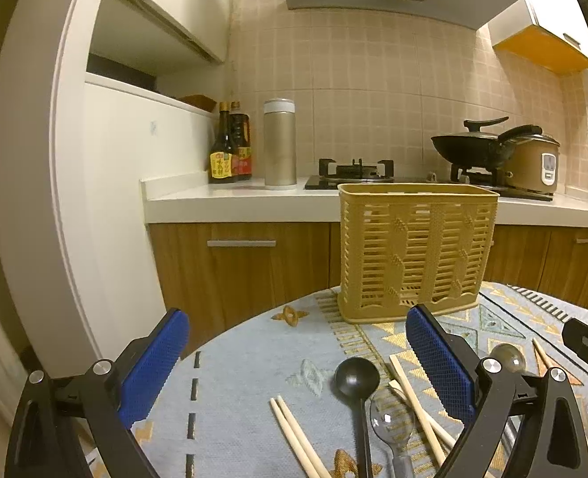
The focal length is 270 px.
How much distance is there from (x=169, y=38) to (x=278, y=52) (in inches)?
18.68

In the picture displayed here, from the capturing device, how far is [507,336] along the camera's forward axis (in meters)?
0.225

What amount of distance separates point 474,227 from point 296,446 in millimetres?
275

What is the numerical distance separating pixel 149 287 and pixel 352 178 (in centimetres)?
59.0

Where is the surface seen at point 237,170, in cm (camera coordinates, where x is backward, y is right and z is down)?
(-89.4, -19.1, -23.1)

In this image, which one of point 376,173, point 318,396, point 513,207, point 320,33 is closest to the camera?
point 318,396

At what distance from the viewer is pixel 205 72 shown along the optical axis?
96.0 centimetres

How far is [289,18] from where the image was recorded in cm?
88.5

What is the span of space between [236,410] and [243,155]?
86.8 cm

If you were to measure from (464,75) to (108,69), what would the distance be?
57.24 inches

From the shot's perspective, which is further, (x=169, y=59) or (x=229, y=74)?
(x=229, y=74)

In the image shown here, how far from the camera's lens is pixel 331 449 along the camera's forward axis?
14.8 cm

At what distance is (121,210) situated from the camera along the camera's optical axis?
45.9cm

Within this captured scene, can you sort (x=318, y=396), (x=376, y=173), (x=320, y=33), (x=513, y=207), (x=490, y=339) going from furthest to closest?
(x=320, y=33) > (x=376, y=173) > (x=513, y=207) > (x=490, y=339) > (x=318, y=396)

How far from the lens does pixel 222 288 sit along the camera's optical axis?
58.7 cm

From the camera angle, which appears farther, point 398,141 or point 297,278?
point 398,141

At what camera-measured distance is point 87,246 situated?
0.363 m

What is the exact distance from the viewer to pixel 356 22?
86.5 centimetres

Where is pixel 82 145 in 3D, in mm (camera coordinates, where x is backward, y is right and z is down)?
(-333, -353, -153)

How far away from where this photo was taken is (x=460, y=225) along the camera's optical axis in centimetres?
25.3

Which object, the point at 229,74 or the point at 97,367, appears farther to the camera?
the point at 229,74

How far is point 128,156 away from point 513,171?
1.308m

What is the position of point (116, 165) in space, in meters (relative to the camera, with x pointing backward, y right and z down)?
(-0.435, -0.345, -0.140)
